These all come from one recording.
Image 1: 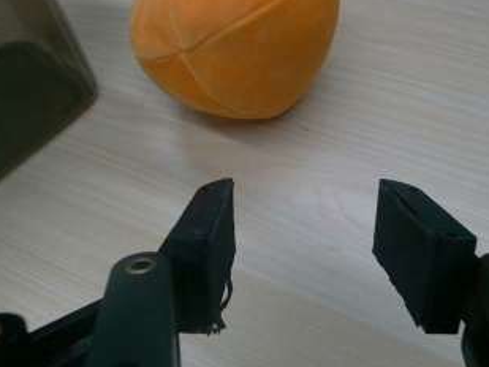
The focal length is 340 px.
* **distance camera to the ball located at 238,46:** 17.6 centimeters
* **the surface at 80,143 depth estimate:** 25.8 centimeters
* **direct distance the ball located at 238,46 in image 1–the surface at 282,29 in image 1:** 2.5 centimeters
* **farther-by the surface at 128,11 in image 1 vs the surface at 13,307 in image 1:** 13.0 centimeters
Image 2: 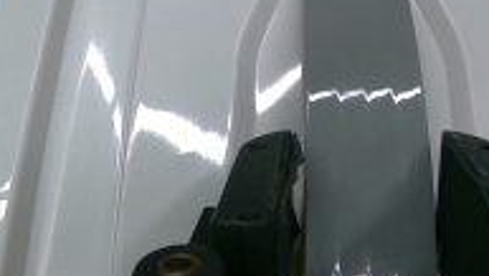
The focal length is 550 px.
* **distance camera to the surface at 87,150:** 15.8 centimeters
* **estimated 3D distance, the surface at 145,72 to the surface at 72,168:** 3.7 centimeters
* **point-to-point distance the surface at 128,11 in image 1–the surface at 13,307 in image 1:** 26.6 centimeters
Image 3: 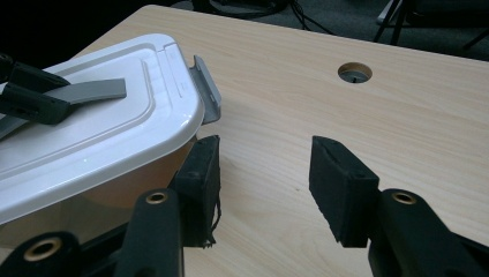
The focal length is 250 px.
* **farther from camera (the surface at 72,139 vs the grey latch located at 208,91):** the grey latch located at 208,91
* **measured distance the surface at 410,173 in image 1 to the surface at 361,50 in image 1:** 12.3 centimeters
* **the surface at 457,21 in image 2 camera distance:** 17.5 centimeters
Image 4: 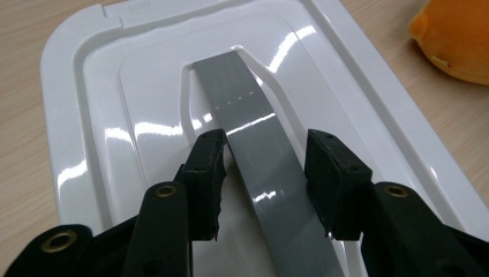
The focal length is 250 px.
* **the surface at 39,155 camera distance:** 24.3 centimeters
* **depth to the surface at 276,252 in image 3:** 25.3 centimeters
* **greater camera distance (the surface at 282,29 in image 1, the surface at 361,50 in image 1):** the surface at 361,50 in image 1
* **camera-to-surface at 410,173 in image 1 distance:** 22.0 centimeters
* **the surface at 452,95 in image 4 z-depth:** 28.7 centimeters
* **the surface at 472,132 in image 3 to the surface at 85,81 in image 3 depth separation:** 5.5 centimeters
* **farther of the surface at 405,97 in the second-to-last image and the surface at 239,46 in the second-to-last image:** the surface at 239,46 in the second-to-last image
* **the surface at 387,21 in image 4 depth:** 32.3 centimeters
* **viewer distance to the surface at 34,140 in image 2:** 15.3 centimeters
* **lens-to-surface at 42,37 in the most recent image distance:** 29.1 centimeters
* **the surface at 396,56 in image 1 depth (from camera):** 27.5 centimeters
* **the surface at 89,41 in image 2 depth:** 17.5 centimeters
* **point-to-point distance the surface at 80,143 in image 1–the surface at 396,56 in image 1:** 25.7 centimeters
